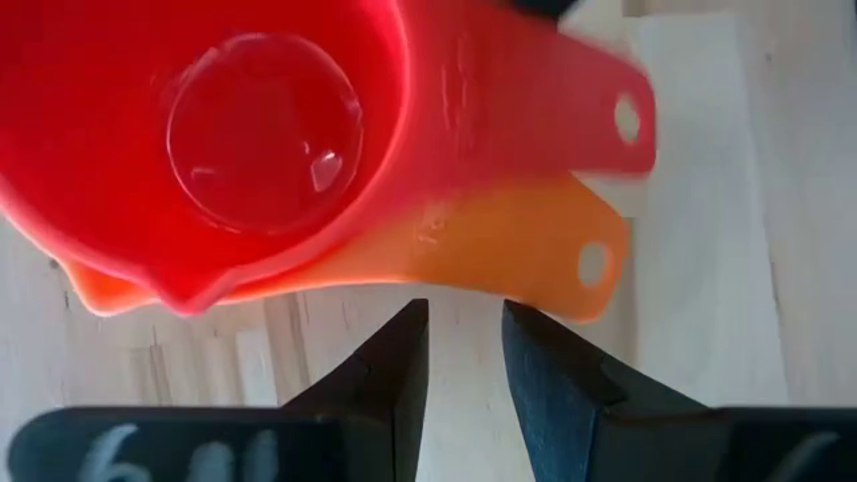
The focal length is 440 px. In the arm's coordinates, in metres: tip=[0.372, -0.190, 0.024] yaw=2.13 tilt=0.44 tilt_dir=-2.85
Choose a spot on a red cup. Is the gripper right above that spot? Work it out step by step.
Red cup: pixel (228, 129)
Going straight down, the gripper lands at: (450, 310)
Gap right in the image ≈ -0.066 m
Gap up in the image ≈ 0.053 m
Image right, in the arm's axes = (cos(yaw), sin(yaw)) = (cos(2.13), sin(2.13)) = (-0.531, 0.848)
Image up, in the arm's axes = (-sin(yaw), cos(yaw)) = (-0.848, -0.531)
Move = gap right · image right + gap up · image up = -0.066 · (-0.531, 0.848) + 0.053 · (-0.848, -0.531) = (-0.010, -0.084) m
New position = tip + move = (0.372, -0.190) + (-0.010, -0.084) = (0.362, -0.274) m
Distance to move = √((-0.010)² + (-0.084)²) = 0.085 m
Lined up (within 0.02 m)? 0.085 ≥ 0.02, so no
